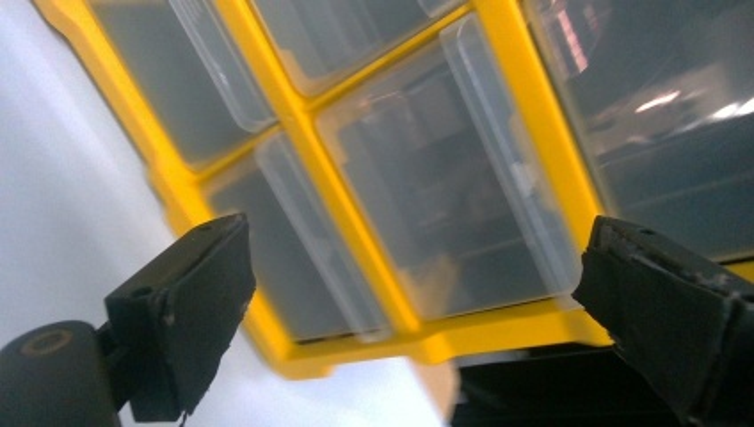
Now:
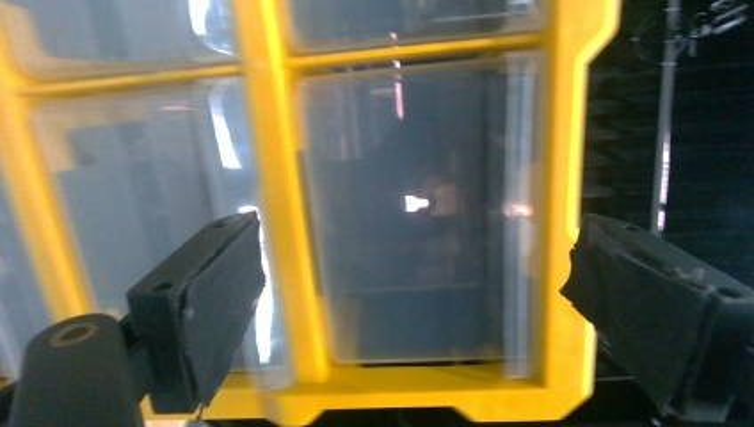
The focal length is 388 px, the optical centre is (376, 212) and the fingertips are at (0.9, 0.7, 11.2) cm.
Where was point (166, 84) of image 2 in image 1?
[413, 53]
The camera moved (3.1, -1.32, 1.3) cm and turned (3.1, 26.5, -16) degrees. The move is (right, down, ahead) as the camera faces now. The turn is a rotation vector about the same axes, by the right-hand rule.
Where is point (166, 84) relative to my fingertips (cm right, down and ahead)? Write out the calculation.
In image 1: (413, 53)
Lens distortion: small
Corrected for the turn = (413, 53) rotated by (-3.1, -26.5, 16) degrees = (273, 62)
Disparity in x = 273 - 166 = 107 px
Pixels from centre = 273 - 376 = -103 px
Depth = (focal length · move right - pixels from centre · move ahead) / disparity = (388 · 3.1 - (-103) · 1.3) / 107 = (1202.8 - (-133.9)) / 107 = 1336.7 / 107 = 12.5 cm
Right of the camera = (x - centre x) · depth / focal length = (166 - 376) · 12.5 / 388 = -6.8 cm
Down from the camera = (y - centre y) · depth / focal length = (84 - 212) · 12.5 / 388 = -4.1 cm
Offset = (right, down, depth) - fingertips = (-6.8, -4.1, 12.5) - (0.9, 0.7, 11.2) = (-7.7, -4.8, 1.3) cm
Between the fingers? no
